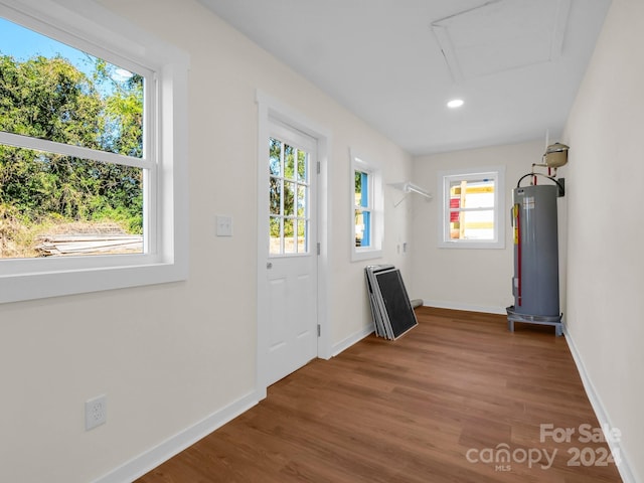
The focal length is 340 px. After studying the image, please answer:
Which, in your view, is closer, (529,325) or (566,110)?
(566,110)

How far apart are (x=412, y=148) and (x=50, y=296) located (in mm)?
4812

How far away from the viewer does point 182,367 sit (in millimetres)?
1856

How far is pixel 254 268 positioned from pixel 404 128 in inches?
113

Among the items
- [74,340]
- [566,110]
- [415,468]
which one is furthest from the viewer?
[566,110]

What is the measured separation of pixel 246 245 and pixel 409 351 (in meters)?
2.07

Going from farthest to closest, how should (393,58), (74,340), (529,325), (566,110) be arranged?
(529,325)
(566,110)
(393,58)
(74,340)

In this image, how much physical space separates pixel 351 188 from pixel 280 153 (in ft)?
3.51

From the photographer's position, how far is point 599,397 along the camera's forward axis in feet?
7.11

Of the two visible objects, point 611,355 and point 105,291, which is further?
point 611,355

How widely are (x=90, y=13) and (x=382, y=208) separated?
351cm

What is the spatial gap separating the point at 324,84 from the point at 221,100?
123 centimetres

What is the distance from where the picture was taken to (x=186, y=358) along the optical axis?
1877 millimetres

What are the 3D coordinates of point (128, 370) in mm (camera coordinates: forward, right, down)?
(1606, -911, 608)

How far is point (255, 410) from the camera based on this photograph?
2.24 meters

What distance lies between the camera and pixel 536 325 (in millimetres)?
4375

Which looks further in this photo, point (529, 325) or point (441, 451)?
point (529, 325)

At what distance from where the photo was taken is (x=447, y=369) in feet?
9.61

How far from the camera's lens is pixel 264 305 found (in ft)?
7.91

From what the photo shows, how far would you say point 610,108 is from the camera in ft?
6.57

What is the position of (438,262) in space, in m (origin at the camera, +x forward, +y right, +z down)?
(5.45, 1.85, 0.33)

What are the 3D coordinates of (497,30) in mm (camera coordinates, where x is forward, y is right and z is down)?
(2207, 1134, -1362)

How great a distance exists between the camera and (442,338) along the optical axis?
382 centimetres
